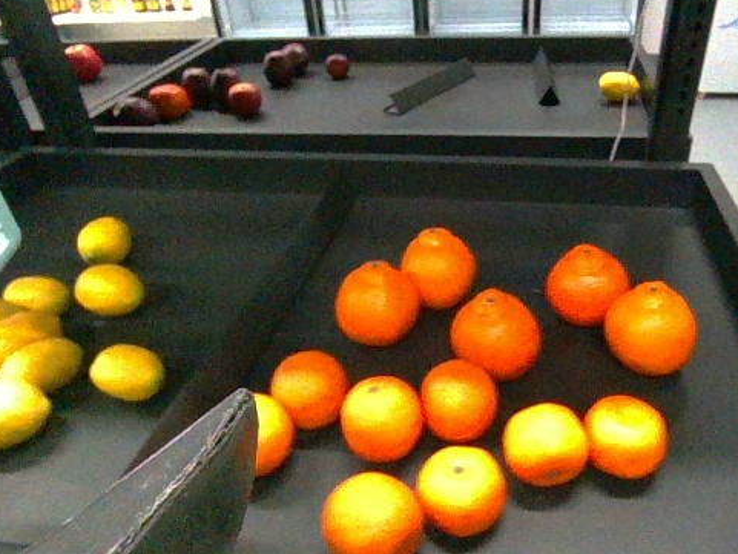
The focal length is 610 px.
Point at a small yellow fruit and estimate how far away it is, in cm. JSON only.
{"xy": [105, 241], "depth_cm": 87.0}
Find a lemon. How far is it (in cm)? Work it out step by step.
Pixel: (108, 287)
Edges: (108, 264), (108, 315)
Size in pixels = 315 - 264 = 51 px
Physical size ≈ 6.8 cm
Depth = focal length · physical size / size in pixels = 610 · 6.8 / 51 = 81.3 cm
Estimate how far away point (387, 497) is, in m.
0.476
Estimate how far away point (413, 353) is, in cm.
71.0
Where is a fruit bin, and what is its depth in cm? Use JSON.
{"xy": [591, 547], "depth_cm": 49.4}
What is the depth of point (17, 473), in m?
0.572
